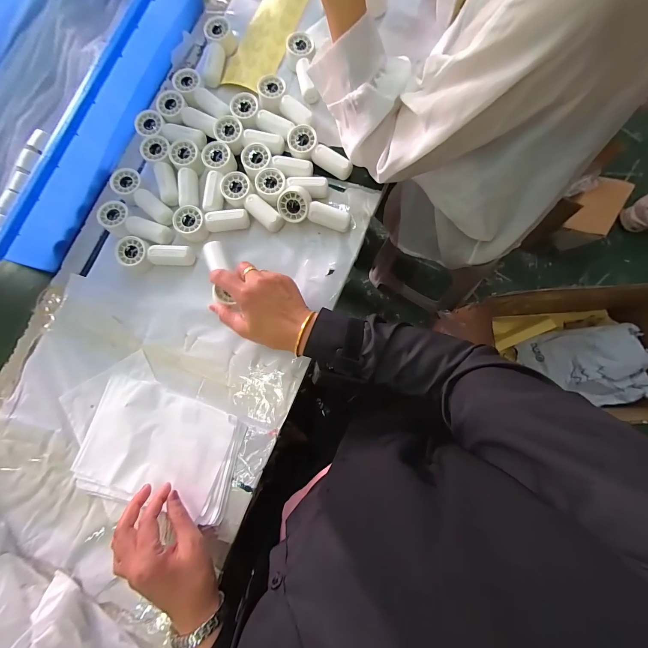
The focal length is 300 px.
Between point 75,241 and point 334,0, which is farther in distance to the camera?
point 75,241

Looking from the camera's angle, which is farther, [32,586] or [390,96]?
[32,586]

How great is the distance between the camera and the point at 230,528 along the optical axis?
1.324 feet

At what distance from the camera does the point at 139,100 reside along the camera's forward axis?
52.0 centimetres

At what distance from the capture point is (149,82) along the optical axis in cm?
52.3

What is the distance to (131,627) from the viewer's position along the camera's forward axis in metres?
0.39

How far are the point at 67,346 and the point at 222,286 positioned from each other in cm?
29.8

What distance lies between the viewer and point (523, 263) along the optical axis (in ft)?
3.79

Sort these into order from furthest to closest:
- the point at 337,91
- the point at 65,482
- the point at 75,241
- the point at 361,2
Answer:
the point at 75,241 > the point at 65,482 > the point at 337,91 > the point at 361,2

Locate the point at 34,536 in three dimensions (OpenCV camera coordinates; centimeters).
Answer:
(-40.7, 29.9, 41.8)

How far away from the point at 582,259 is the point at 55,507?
1665 mm

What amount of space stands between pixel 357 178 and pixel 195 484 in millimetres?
525

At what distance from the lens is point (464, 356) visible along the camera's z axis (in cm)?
31.1

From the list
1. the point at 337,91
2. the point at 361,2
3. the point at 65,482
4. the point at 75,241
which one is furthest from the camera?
the point at 75,241

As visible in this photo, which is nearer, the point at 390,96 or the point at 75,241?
the point at 390,96

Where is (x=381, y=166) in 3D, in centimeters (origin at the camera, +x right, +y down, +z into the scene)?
(7.6, -20.8, 39.3)

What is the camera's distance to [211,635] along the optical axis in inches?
12.29

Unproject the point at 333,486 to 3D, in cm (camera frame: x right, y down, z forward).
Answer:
(0.9, 15.4, 28.0)

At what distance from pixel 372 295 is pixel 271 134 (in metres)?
0.81

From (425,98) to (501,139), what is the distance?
0.356 feet

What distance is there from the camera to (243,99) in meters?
0.49

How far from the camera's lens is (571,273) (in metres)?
1.18

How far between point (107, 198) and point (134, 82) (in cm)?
19.9
